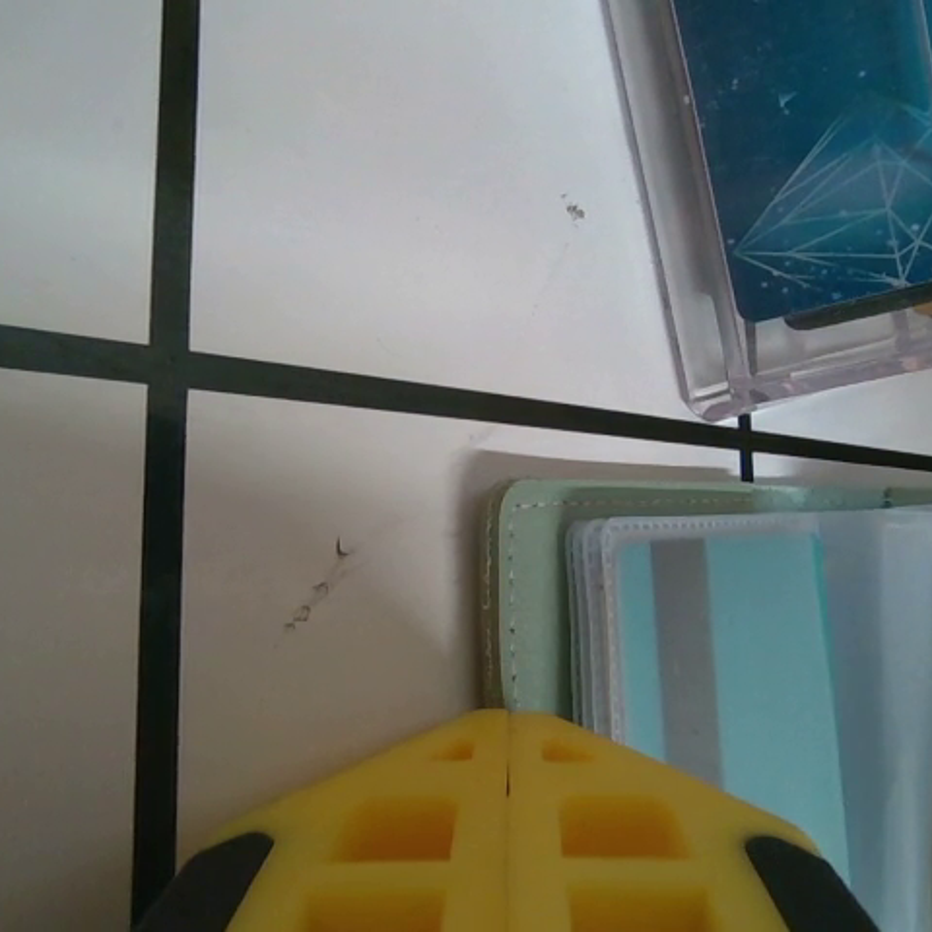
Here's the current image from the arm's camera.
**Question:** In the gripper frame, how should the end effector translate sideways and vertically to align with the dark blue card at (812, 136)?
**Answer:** Right: 4.6 cm; up: 6.6 cm

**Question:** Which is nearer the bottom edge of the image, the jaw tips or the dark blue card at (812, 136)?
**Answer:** The jaw tips

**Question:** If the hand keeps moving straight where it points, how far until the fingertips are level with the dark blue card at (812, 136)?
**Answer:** Approximately 5.8 cm

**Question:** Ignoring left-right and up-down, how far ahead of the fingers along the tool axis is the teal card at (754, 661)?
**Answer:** Approximately 2.1 cm

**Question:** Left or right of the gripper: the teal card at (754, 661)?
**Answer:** Right

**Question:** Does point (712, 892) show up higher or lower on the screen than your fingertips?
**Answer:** Lower

